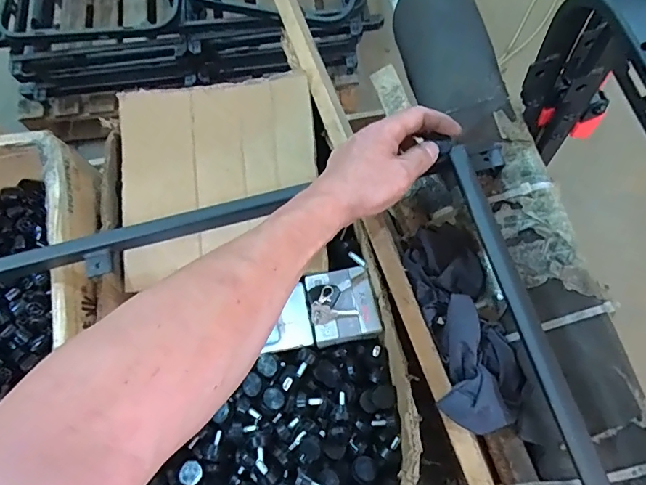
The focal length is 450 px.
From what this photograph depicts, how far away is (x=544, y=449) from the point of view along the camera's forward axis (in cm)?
43.8

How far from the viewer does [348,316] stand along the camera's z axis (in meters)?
0.533

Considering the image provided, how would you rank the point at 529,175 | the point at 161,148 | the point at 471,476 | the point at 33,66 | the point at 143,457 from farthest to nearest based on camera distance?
the point at 33,66 → the point at 161,148 → the point at 529,175 → the point at 471,476 → the point at 143,457

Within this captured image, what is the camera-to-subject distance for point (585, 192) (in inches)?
59.42

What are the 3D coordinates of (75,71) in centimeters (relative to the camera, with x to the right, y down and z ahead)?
(-69.4, -47.9, 125.4)

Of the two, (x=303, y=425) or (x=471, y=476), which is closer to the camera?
(x=471, y=476)

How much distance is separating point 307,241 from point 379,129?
0.433 feet

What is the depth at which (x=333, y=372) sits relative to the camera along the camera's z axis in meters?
0.546

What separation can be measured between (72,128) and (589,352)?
152.4 cm

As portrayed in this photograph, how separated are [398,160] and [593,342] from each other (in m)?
0.262

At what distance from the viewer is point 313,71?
22.49 inches

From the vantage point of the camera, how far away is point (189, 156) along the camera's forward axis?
58.0cm

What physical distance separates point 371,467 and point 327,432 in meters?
0.062

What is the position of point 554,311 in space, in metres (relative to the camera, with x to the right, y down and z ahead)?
(0.236, 0.070, 0.458)

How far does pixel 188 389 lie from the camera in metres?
0.281

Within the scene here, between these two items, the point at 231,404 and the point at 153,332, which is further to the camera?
the point at 231,404

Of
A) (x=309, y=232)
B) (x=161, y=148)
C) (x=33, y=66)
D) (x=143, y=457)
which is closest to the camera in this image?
(x=143, y=457)

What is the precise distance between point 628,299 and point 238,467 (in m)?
1.347

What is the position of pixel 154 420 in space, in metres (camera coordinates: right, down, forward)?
(-0.099, 0.104, 0.263)

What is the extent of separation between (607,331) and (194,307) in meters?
0.400

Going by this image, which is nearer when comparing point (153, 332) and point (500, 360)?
point (153, 332)

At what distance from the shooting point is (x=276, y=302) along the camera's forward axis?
14.02 inches

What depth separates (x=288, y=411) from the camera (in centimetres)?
54.1
